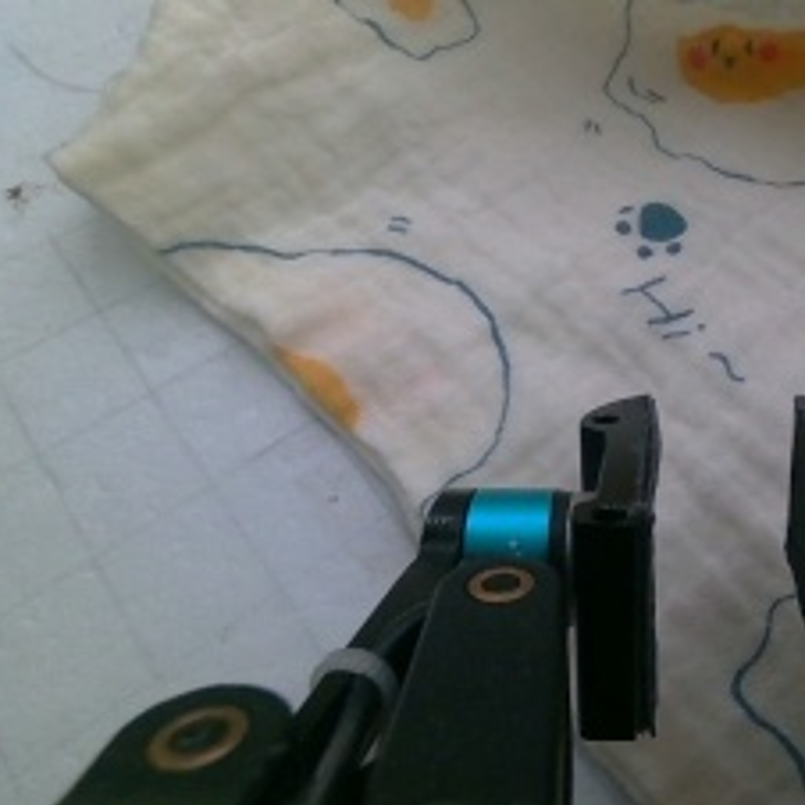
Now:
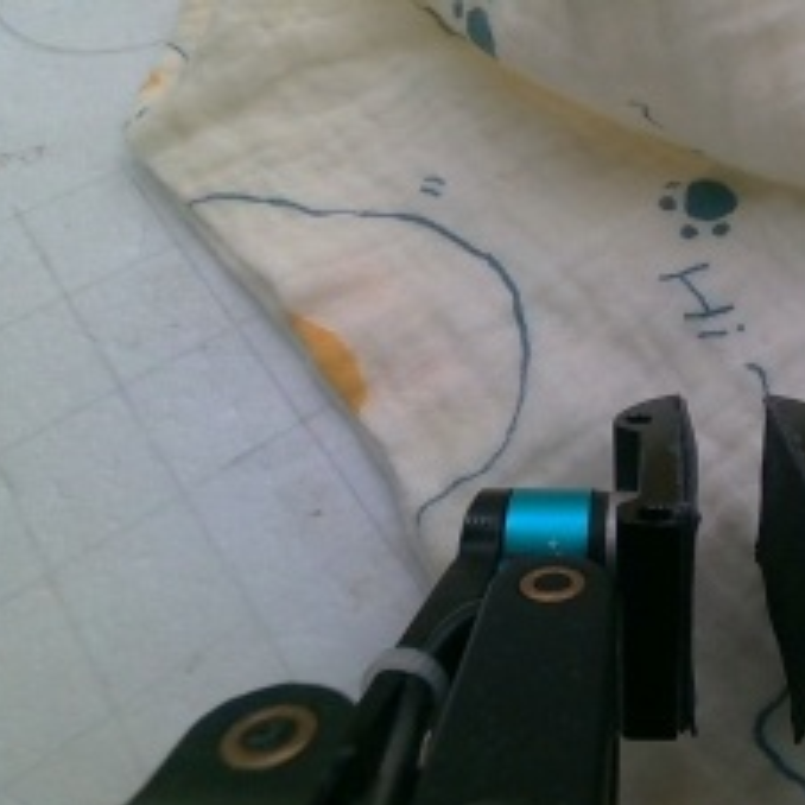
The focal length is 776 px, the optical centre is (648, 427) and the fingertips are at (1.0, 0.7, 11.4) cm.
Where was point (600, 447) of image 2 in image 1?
[573, 445]
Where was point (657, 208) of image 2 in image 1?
[613, 232]
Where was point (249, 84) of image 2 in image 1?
[200, 114]
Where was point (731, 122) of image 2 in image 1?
[680, 150]
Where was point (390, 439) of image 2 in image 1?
[385, 448]
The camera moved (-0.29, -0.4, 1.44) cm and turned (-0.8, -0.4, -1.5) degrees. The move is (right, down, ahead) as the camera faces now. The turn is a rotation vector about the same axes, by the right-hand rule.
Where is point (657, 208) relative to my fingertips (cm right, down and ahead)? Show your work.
Match in image 1: (613, 232)
Lens distortion: too large to triangulate
Estimated depth ≈ 14.7 cm
Right of the camera = (x - centre x) * depth / focal length = (657 - 648) * 14.7 / 776 = 0.2 cm
Down from the camera = (y - centre y) * depth / focal length = (208 - 427) * 14.7 / 776 = -4.1 cm
From the fingertips = (right, down, depth) - fingertips = (0.2, -4.1, 14.7) - (1.0, 0.7, 11.4) = (-0.8, -4.8, 3.3) cm
Between the fingers? no
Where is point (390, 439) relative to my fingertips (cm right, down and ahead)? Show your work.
Match in image 1: (385, 448)
Lens distortion: small
With the camera's turn undone = (385, 448) rotated by (0.8, 0.4, 1.5) degrees = (391, 430)
Parallax in y = 430 - 439 = -9 px, too small to triangulate
Estimated depth ≈ 12.0 cm
Right of the camera = (x - centre x) * depth / focal length = (390 - 648) * 12.0 / 776 = -4.0 cm
Down from the camera = (y - centre y) * depth / focal length = (439 - 427) * 12.0 / 776 = 0.2 cm
From the fingertips = (right, down, depth) - fingertips = (-4.0, 0.2, 12.0) - (1.0, 0.7, 11.4) = (-5.0, -0.5, 0.6) cm
Between the fingers? maybe
